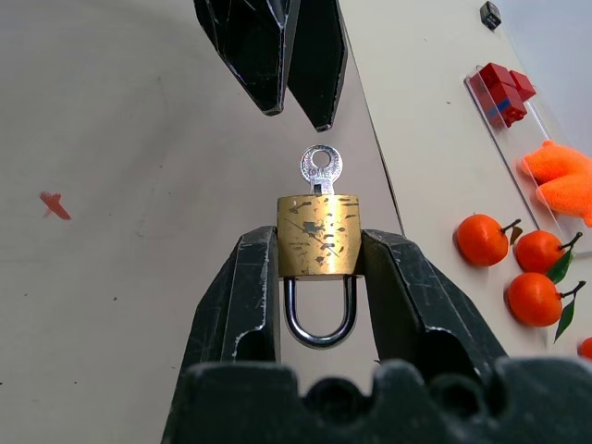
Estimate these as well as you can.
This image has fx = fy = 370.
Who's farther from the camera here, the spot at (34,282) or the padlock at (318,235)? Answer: the spot at (34,282)
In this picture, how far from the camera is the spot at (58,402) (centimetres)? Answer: 13.2 centimetres
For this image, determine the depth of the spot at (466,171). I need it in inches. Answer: 14.0 inches
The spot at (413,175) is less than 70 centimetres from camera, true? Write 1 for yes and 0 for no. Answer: 1
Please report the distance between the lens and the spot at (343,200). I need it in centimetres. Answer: 10.0 centimetres
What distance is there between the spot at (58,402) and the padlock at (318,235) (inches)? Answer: 4.6 inches
